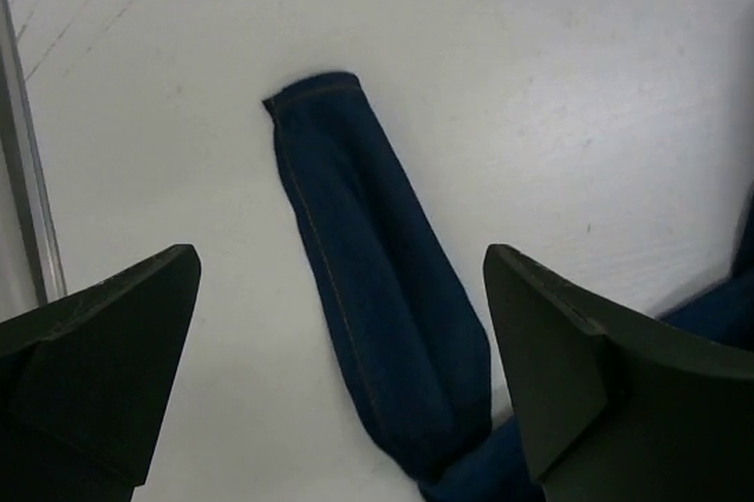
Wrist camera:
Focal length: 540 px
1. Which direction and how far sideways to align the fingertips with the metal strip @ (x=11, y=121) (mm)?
277 millimeters left
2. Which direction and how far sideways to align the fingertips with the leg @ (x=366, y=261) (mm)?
13 millimeters right
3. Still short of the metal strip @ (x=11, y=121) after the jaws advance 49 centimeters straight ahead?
No
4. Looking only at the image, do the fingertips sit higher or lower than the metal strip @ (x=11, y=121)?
Lower
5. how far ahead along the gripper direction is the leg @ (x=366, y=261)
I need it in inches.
5.0 inches
